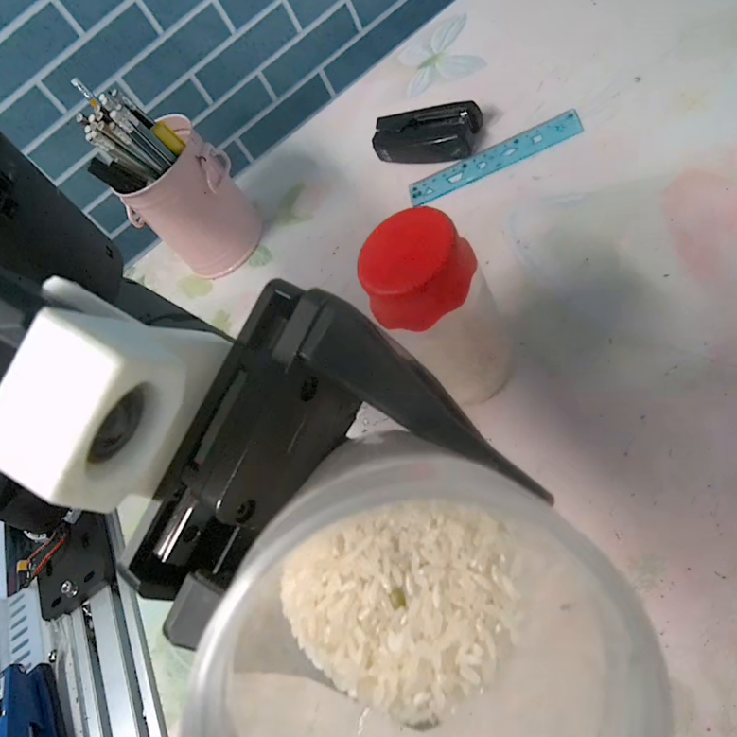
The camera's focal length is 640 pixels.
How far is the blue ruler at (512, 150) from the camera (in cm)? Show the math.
Physical span ≈ 16.1 cm
Edge pixels: (411, 197), (579, 119)
Span in pixels = √((579 − 411)² + (197 − 119)²) = 185 px
Depth = focal length × physical span / span in pixels = 640 × 16.1 / 185 = 55.7 cm
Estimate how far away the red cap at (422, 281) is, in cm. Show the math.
Physical span ≈ 6.8 cm
Edge pixels: (380, 224), (446, 314)
Span in pixels = √((446 − 380)² + (314 − 224)²) = 112 px
Depth = focal length × physical span / span in pixels = 640 × 6.8 / 112 = 38.9 cm
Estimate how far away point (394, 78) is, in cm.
69.9
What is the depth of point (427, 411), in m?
0.18
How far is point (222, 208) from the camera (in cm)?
61.7
